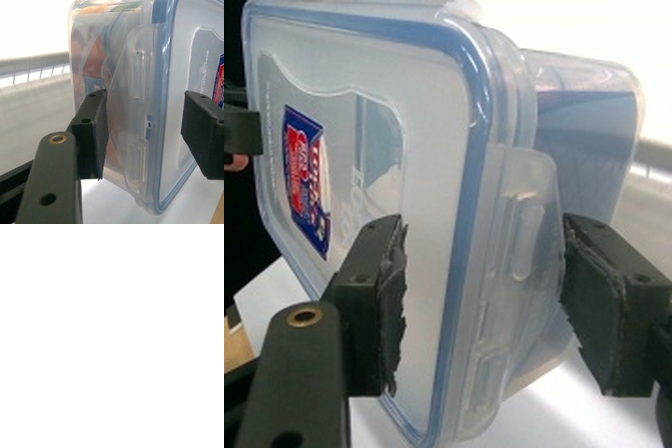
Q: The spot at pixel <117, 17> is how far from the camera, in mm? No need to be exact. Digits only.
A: 114
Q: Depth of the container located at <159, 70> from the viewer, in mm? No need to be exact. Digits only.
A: 99
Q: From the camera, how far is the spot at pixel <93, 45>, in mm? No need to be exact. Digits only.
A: 137
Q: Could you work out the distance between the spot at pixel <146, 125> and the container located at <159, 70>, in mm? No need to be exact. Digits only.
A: 34
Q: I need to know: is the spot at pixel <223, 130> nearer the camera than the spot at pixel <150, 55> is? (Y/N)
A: Y
